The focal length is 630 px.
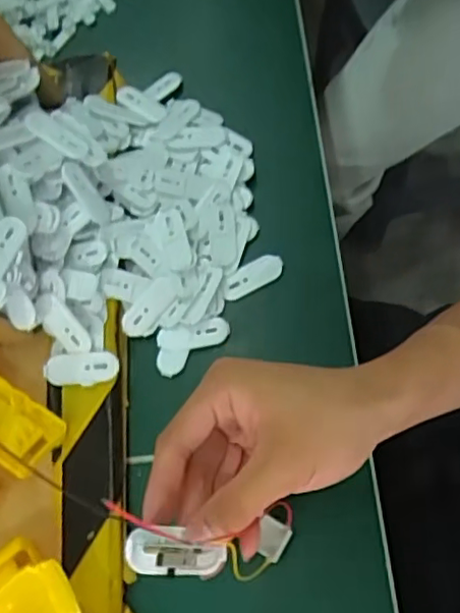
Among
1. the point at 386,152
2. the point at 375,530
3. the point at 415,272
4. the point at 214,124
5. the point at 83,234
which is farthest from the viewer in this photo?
the point at 415,272

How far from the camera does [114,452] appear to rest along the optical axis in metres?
0.419

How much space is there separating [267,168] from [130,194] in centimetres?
10.7

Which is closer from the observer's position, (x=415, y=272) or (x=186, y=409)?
(x=186, y=409)

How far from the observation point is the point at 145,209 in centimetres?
46.1

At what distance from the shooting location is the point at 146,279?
45.0 centimetres

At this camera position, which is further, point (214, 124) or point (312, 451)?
point (214, 124)

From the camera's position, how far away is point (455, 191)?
1.177 metres

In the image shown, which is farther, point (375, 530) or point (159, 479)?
point (375, 530)

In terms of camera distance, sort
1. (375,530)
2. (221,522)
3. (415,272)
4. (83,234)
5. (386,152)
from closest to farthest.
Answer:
1. (221,522)
2. (375,530)
3. (83,234)
4. (386,152)
5. (415,272)

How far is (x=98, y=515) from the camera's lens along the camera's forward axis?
1.314ft

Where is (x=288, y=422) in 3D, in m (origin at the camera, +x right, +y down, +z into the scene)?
(0.028, 0.055, 0.301)

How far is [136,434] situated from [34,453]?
0.217 ft

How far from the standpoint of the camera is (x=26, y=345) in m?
0.443

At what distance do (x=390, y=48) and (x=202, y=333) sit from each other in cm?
53.7

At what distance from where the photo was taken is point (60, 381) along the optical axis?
429mm

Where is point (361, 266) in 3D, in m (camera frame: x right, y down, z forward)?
(0.269, -0.082, 1.269)

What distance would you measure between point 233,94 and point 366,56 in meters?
0.556

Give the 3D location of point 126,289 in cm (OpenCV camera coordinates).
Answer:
(-7.3, -1.2, 44.6)

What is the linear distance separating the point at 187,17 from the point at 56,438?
82.5cm

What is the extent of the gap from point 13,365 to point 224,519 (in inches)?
8.61

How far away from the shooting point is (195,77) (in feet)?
4.012

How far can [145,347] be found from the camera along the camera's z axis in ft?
1.469
